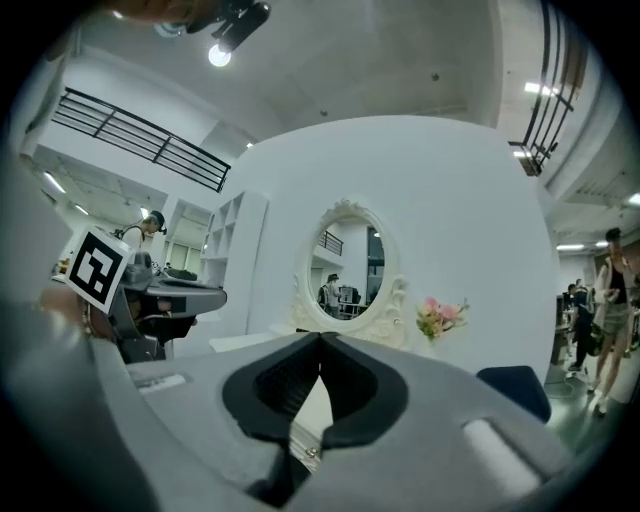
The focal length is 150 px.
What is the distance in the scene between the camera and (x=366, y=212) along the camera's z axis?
74.6cm

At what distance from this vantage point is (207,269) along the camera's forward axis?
4.681ft

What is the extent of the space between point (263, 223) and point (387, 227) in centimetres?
108.3

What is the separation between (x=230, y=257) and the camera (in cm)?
108.8

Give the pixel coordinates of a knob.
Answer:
(310, 452)

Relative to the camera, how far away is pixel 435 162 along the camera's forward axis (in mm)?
624

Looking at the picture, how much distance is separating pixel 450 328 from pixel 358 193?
790 mm

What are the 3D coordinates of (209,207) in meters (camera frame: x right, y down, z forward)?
(-2.346, -1.006, 2.659)

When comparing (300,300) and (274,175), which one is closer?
(300,300)

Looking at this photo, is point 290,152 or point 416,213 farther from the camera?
point 290,152

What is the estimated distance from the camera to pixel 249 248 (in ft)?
4.021

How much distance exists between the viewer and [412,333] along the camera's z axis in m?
0.517

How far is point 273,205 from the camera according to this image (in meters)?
1.312

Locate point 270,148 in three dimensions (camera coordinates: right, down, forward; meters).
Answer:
(-0.743, -1.561, 1.868)

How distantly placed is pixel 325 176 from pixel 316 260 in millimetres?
627

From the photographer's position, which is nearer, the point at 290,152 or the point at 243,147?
the point at 290,152

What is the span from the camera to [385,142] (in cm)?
83.1

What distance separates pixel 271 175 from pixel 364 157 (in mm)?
1094
